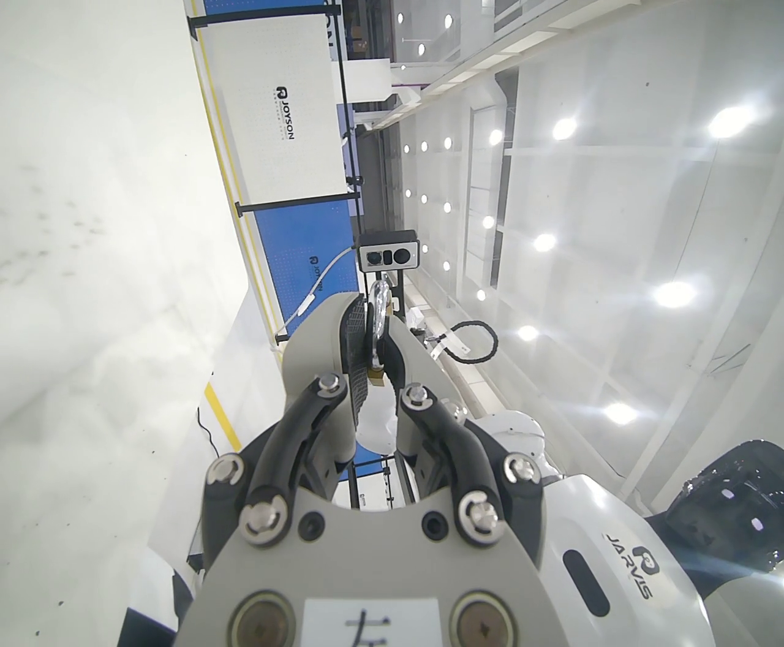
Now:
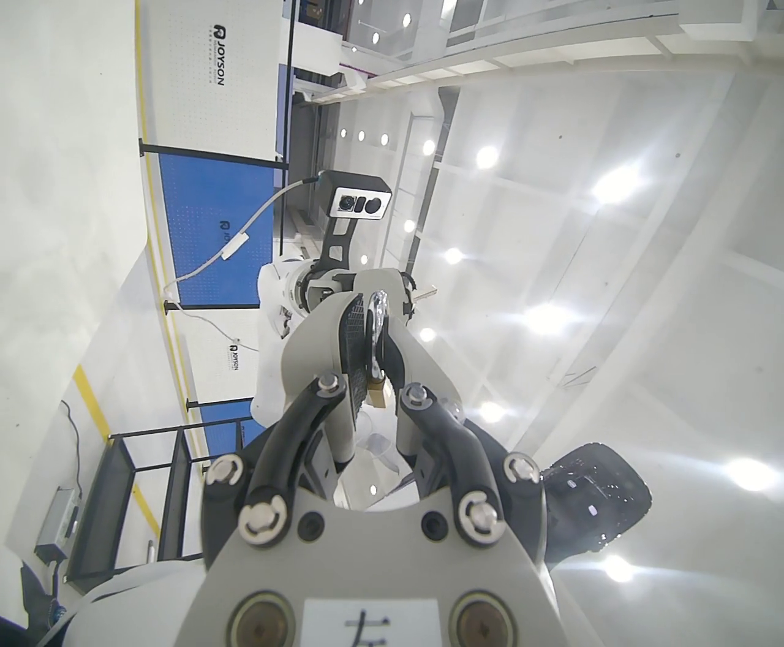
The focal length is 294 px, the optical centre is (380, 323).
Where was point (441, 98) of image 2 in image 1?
[500, 84]
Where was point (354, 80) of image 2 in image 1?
[408, 96]
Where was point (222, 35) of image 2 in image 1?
[284, 95]
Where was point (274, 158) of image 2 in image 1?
[346, 190]
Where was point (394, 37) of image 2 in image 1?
[439, 42]
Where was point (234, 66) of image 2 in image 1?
[300, 119]
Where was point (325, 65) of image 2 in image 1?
[379, 92]
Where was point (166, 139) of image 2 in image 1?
[256, 198]
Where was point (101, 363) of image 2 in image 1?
[232, 393]
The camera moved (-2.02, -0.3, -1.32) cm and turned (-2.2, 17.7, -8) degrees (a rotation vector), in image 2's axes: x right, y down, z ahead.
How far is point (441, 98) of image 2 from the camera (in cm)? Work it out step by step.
Same point in image 1: (500, 84)
Lens distortion: too large to triangulate
Estimated depth: about 447.6 cm
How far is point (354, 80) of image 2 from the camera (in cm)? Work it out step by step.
Same point in image 1: (408, 96)
Lens distortion: too large to triangulate
Estimated depth: about 529.7 cm
